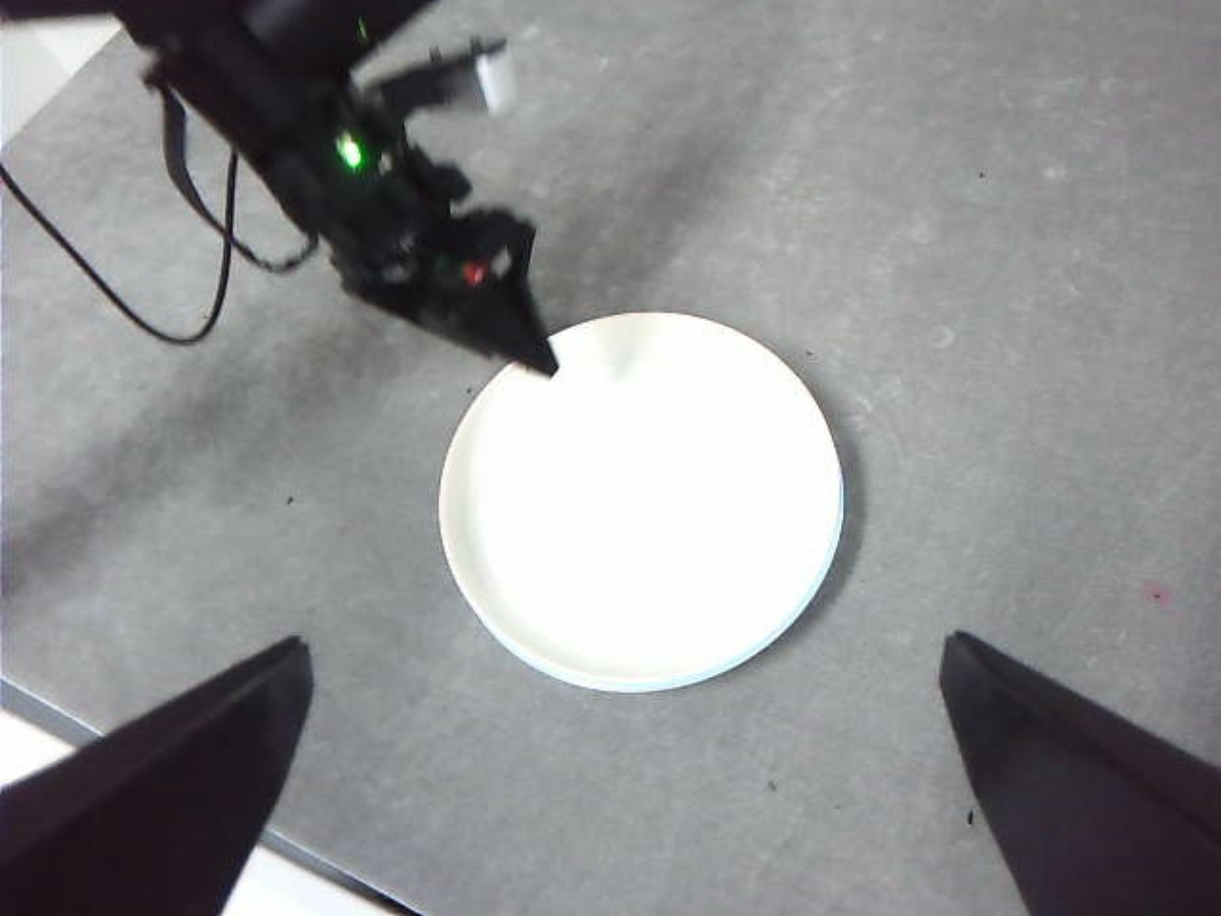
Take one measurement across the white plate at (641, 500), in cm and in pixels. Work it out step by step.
Real size: about 20.1 cm
Edges: (479, 615), (806, 390)
Size in pixels = sqrt((806 - 479)^2 + (615 - 390)^2) = 397 px
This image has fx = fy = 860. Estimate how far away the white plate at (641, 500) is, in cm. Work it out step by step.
Depth = focal length * real size / size in pixels = 860 * 20.1 / 397 = 43.5 cm
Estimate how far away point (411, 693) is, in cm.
43.1
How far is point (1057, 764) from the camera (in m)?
0.093
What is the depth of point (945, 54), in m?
0.592
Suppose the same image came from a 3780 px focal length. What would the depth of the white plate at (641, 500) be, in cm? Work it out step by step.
Depth = focal length * real size / size in pixels = 3780 * 20.1 / 397 = 191.4 cm
